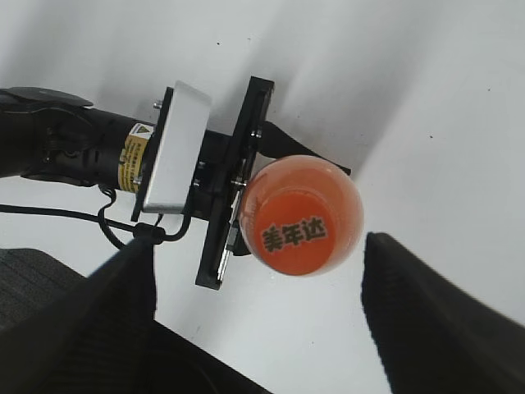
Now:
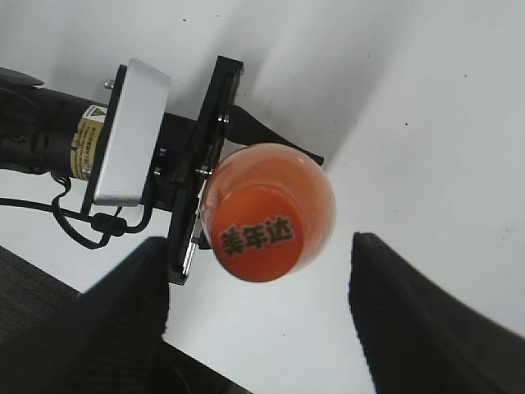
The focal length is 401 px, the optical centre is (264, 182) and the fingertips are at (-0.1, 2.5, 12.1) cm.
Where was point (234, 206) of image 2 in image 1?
[273, 208]
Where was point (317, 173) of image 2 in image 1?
[345, 182]
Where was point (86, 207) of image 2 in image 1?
[136, 214]
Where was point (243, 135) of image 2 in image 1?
[274, 148]
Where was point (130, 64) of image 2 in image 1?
[176, 86]
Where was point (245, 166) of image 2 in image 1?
[280, 175]
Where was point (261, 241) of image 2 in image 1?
[297, 238]
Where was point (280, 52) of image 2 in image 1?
[308, 70]
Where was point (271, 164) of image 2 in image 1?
[304, 173]
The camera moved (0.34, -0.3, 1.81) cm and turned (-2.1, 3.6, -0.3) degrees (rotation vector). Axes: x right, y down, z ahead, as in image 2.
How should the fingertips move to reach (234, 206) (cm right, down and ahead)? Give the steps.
In image 1: (273, 208)
Lens distortion: small
With the camera's turn undone = (273, 208) rotated by (2.1, -3.6, 0.3) degrees = (248, 193)
Disparity in x = 248 - 234 = 14 px
Pixels from centre = 248 - 264 = -16 px
Depth = (focal length · move right - pixels from centre · move ahead) / disparity = (401 · 0.34 - (-16) · 1.81) / 14 = (136.34 - (-28.96)) / 14 = 165.3 / 14 = 11.8 cm
Right of the camera = (x - centre x) · depth / focal length = (234 - 264) · 11.8 / 401 = -0.9 cm
Down from the camera = (y - centre y) · depth / focal length = (206 - 182) · 11.8 / 401 = 0.7 cm
From the fingertips = (right, down, depth) - fingertips = (-0.9, 0.7, 11.8) - (-0.1, 2.5, 12.1) = (-0.8, -1.8, -0.3) cm
Between the fingers? maybe
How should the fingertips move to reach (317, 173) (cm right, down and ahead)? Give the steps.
In image 1: (345, 182)
Lens distortion: small
With the camera's turn undone = (345, 182) rotated by (2.1, -3.6, 0.3) degrees = (319, 168)
Disparity in y = 168 - 173 = -5 px, too small to triangulate
Estimated depth ≈ 17.6 cm
Right of the camera = (x - centre x) · depth / focal length = (317 - 264) · 17.6 / 401 = 2.3 cm
Down from the camera = (y - centre y) · depth / focal length = (173 - 182) · 17.6 / 401 = -0.4 cm
From the fingertips = (right, down, depth) - fingertips = (2.3, -0.4, 17.6) - (-0.1, 2.5, 12.1) = (2.4, -2.9, 5.5) cm
Between the fingers? no
